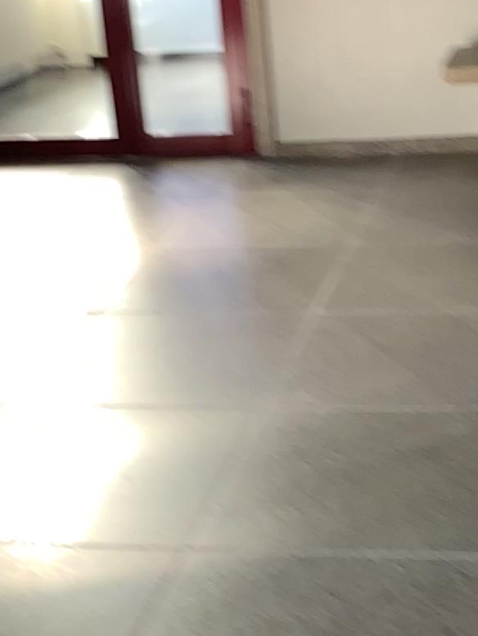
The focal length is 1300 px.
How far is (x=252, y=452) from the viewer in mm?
3053

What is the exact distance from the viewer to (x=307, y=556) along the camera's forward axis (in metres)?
2.60

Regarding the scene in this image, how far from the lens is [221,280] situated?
422 cm

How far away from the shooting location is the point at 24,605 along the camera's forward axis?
2.53 meters

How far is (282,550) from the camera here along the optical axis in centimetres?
263

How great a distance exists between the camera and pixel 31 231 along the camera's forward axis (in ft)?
16.2

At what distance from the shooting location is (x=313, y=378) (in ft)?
11.2

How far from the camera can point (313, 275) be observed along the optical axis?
419cm
